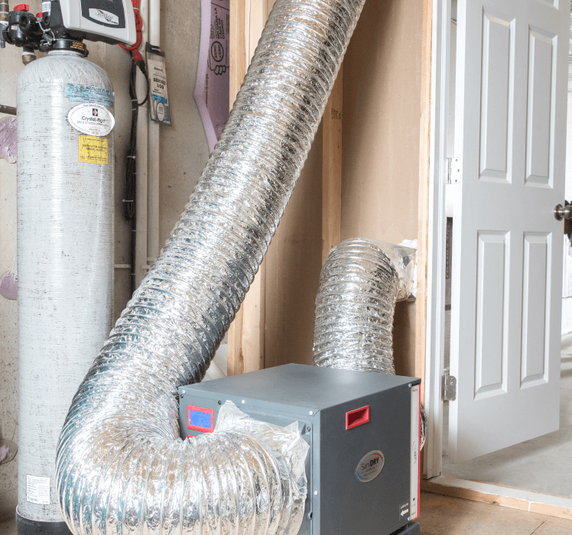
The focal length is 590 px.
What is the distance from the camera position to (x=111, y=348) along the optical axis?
1.45m

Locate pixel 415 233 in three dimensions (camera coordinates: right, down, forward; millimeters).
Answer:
(489, -128, 2234)

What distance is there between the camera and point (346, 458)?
1271mm

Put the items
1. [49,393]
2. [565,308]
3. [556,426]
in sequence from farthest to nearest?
[565,308]
[556,426]
[49,393]

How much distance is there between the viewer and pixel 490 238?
2.32 metres

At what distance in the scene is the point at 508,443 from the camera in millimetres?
2400

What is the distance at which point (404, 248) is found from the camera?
7.10ft

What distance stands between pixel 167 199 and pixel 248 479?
169cm

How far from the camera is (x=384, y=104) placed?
235cm

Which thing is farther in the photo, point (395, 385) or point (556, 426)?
point (556, 426)

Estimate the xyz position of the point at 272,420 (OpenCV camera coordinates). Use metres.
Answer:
(-0.03, 0.33, 1.28)

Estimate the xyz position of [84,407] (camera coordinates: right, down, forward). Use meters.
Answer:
(-0.45, 0.32, 1.33)

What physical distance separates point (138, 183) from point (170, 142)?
29 centimetres

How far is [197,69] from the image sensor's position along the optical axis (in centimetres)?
271

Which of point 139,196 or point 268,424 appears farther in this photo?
point 139,196

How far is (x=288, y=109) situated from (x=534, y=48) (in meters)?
1.39

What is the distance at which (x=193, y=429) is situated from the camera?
1447 millimetres

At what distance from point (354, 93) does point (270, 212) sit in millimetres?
1041

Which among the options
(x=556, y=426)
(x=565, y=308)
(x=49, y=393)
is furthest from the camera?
(x=565, y=308)

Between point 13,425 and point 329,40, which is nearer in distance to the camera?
point 329,40

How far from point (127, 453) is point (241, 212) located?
701 mm

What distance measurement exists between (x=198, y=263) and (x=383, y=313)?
0.69m

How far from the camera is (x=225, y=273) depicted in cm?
156
